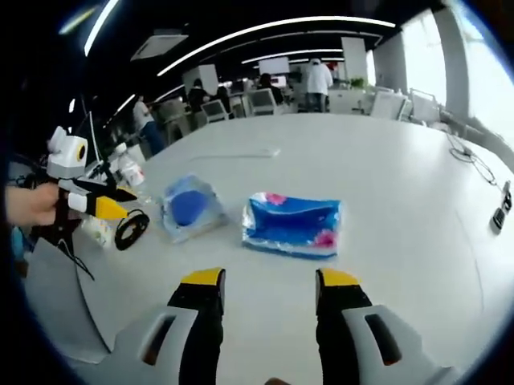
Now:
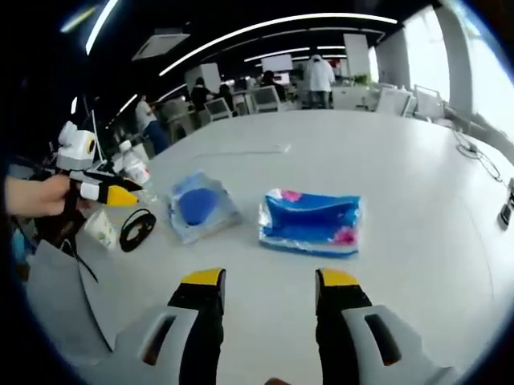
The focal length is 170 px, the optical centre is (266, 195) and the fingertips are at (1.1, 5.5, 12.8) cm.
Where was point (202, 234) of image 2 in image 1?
[192, 234]
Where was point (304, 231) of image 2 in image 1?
[286, 233]
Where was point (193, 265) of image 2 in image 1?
[185, 264]
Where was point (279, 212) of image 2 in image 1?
[263, 214]
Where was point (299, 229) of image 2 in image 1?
[281, 231]
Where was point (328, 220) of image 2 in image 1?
[309, 223]
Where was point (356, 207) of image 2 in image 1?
[336, 211]
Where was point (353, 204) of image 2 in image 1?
[333, 208]
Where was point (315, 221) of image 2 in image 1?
[296, 224]
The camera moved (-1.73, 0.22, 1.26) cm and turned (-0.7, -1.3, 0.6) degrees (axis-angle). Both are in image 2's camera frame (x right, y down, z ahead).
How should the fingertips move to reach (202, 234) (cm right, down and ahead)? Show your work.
Match in image 1: (192, 234)
Lens distortion: small
Without the rotation = (192, 234) rotated by (0.7, 1.3, -0.6) degrees = (197, 232)
Disparity in x = 197 - 202 = -5 px, too small to triangulate
Estimated depth ≈ 25.1 cm
Right of the camera ≈ -10.1 cm
Down from the camera ≈ 6.1 cm
Offset = (right, down, depth) - fingertips = (-10.1, 6.1, 25.1) - (1.1, 5.5, 12.8) = (-11.2, 0.6, 12.3) cm
Between the fingers? no
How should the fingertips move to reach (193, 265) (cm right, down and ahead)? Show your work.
Match in image 1: (185, 264)
Lens distortion: too large to triangulate
Estimated depth ≈ 21.2 cm
Right of the camera ≈ -10.3 cm
Down from the camera ≈ 9.9 cm
Offset = (right, down, depth) - fingertips = (-10.3, 9.9, 21.2) - (1.1, 5.5, 12.8) = (-11.4, 4.4, 8.4) cm
Between the fingers? no
